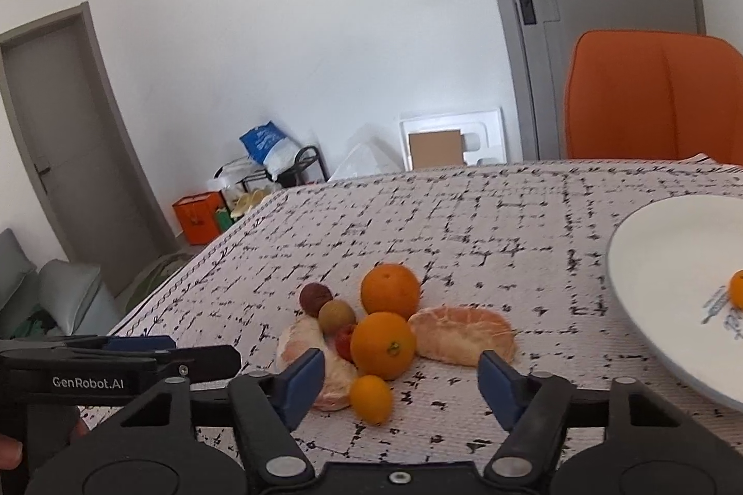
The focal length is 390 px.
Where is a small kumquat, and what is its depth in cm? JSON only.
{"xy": [371, 399], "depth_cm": 19.3}
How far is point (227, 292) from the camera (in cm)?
34.9
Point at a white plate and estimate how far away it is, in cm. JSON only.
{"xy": [673, 254], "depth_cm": 22.3}
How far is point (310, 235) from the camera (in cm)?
41.2
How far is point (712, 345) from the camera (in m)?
0.166
